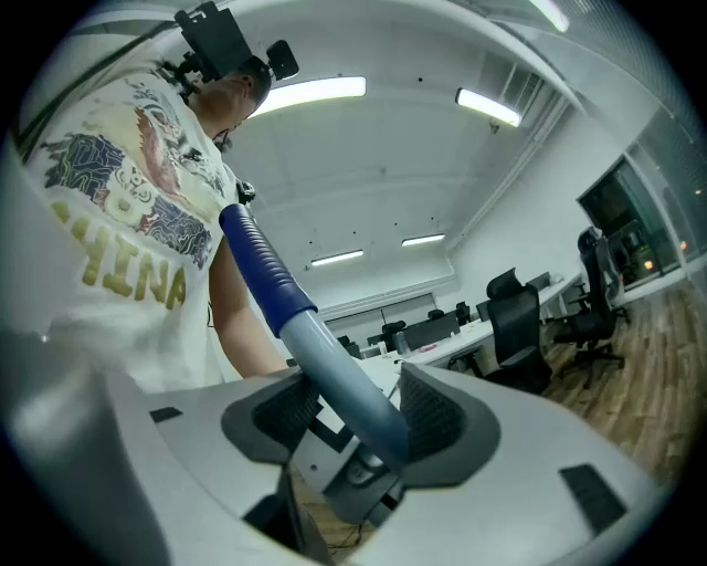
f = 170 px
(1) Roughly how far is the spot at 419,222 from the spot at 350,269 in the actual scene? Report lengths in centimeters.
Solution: 264.2 cm.
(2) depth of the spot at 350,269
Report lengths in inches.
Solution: 221.0 in.
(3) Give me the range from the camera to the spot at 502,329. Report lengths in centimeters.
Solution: 110.3 cm.
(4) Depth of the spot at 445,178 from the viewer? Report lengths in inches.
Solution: 125.7 in.
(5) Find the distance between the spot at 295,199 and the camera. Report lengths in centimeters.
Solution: 297.4 cm.
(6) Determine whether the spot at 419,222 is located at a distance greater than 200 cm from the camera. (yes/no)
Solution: Yes.
